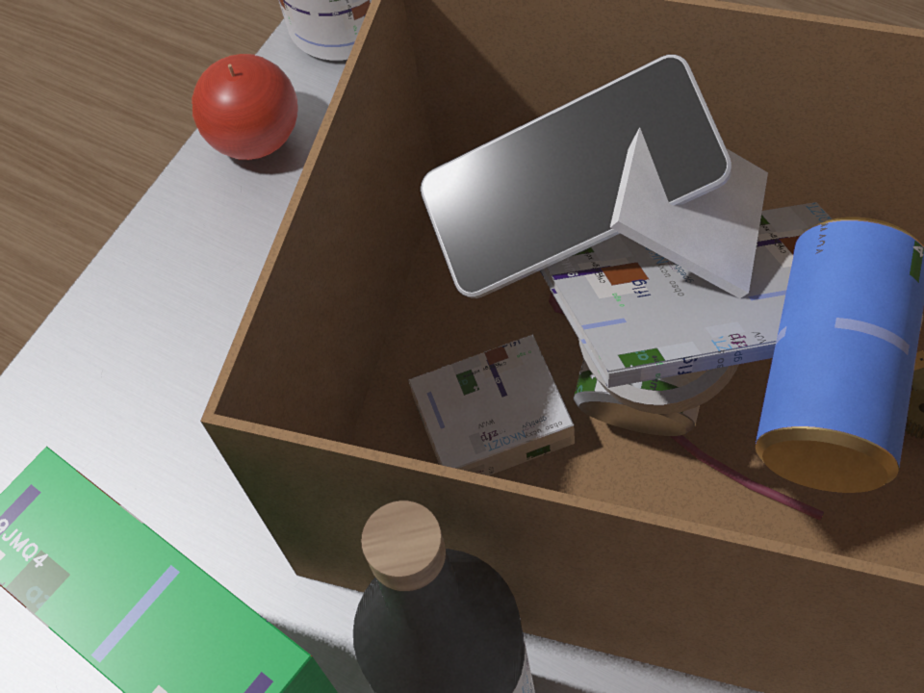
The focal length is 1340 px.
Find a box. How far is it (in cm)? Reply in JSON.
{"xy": [493, 409], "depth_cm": 82.6}
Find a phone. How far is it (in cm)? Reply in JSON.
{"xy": [570, 175], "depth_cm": 71.5}
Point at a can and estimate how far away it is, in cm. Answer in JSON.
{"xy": [844, 356], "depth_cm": 62.0}
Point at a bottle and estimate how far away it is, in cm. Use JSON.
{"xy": [434, 613], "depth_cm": 54.0}
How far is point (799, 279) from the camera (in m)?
0.66
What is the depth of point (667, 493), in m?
0.82
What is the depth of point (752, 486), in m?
0.81
